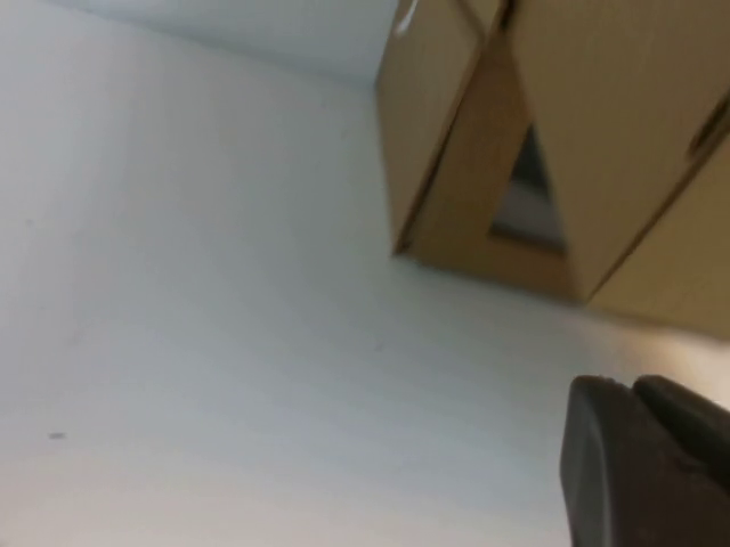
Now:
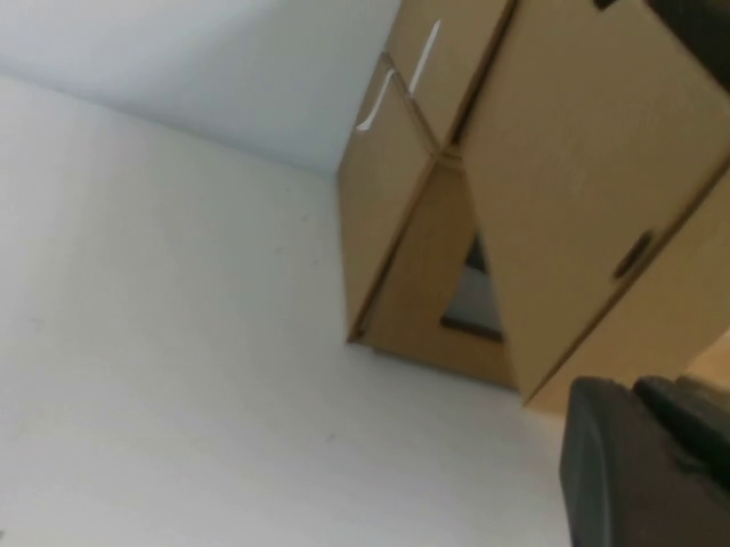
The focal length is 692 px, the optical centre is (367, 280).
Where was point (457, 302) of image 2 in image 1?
[508, 209]
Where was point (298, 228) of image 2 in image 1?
[337, 141]
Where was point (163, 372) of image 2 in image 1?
[207, 288]
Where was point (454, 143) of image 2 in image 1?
[502, 27]
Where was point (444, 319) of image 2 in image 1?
[493, 227]
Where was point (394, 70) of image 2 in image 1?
out of view
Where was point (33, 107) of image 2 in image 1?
[60, 26]
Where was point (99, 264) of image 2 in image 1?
[136, 183]
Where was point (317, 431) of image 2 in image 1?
[366, 344]
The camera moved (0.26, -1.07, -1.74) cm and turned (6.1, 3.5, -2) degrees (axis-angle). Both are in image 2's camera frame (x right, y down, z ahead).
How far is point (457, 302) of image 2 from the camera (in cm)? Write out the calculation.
Same point in image 1: (508, 209)
Lens distortion: small
Without the rotation = (508, 209) rotated by (-6.1, -3.5, 2) degrees = (465, 287)
Shift in y = 287 − 302 = -15 px
Pixels from centre = 287 − 280 = 7 px
Depth = (focal length × move down − pixels from centre × move ahead) / shift = (692 × (-1.07) − 7 × (-1.74)) / (-15) = (-740.44 − (-12.18)) / (-15) = -728.26 / (-15) = 48.6 cm
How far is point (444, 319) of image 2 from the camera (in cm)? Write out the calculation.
Same point in image 1: (493, 227)
Lens distortion: small
Without the rotation = (493, 227) rotated by (-6.1, -3.5, 2) degrees = (450, 305)
Shift in y = 305 − 319 = -14 px
Pixels from centre = 305 − 280 = 25 px
Depth = (focal length × move down − pixels from centre × move ahead) / shift = (692 × (-1.07) − 25 × (-1.74)) / (-14) = (-740.44 − (-43.5)) / (-14) = -696.94 / (-14) = 49.8 cm
